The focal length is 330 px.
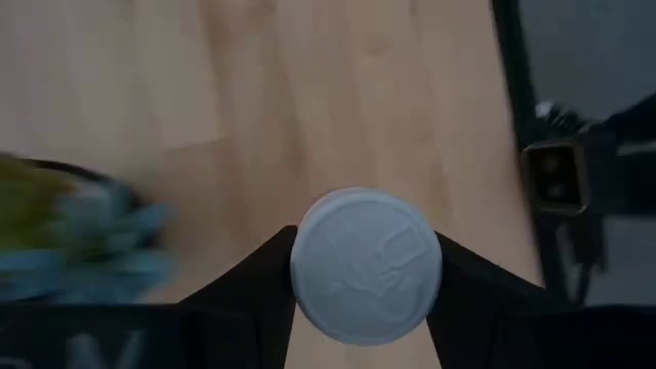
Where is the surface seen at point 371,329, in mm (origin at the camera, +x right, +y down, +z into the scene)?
(10, 35, 81)

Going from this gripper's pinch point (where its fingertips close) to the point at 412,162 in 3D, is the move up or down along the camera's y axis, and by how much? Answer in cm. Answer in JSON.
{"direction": "up", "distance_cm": 3.7}

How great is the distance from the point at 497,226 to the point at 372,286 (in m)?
0.19

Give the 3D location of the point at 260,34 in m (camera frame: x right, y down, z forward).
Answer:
(-0.047, -0.105, 0.226)

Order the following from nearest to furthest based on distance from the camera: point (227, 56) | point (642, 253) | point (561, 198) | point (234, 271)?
point (234, 271) < point (561, 198) < point (227, 56) < point (642, 253)

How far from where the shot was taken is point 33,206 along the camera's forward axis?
0.480 ft

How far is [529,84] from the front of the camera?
23.8cm

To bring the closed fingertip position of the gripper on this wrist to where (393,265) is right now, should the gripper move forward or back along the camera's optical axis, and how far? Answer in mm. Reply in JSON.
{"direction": "back", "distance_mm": 29}

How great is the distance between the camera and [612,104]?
24.3cm

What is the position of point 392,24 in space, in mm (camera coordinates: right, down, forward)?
(43, -115, 232)

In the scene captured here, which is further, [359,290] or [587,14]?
[587,14]

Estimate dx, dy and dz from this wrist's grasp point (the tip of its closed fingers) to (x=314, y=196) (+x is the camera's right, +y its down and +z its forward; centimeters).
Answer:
(-2.1, -1.3, 12.1)

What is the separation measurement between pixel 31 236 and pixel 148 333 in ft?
0.52

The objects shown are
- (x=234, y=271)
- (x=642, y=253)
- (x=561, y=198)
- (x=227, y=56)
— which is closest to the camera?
(x=234, y=271)

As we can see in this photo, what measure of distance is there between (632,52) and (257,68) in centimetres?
27.5

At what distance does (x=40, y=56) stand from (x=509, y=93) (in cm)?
32.3

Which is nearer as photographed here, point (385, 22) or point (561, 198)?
point (561, 198)

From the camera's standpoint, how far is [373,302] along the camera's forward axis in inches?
3.17

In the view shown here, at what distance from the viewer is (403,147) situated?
0.767 feet

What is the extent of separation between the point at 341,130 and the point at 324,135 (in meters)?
0.01

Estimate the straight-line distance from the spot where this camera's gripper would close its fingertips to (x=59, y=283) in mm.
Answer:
126

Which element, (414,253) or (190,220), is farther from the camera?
(190,220)

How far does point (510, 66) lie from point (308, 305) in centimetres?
23.8

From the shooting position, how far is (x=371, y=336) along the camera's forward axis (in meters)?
0.08

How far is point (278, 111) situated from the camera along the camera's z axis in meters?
0.23

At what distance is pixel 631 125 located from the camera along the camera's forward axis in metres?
0.24

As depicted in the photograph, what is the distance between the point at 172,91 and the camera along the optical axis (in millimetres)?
223
